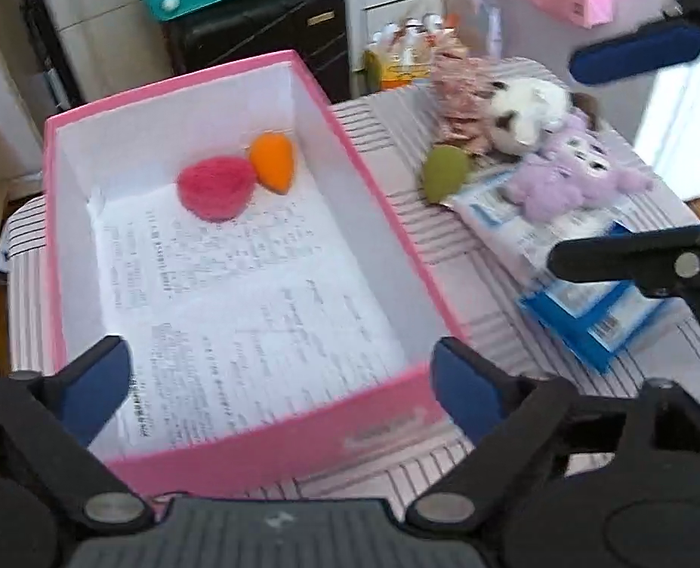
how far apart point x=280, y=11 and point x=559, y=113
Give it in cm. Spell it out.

Sixty-seven centimetres.

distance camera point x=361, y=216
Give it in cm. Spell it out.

Thirty-eight centimetres.

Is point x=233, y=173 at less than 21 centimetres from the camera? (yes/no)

No.

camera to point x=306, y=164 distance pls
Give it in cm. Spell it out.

Forty-eight centimetres.

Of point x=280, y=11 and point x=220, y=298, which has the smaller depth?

Point x=220, y=298.

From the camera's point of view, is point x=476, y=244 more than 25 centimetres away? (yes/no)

Yes.

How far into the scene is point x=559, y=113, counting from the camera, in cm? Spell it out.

Forty-five centimetres.

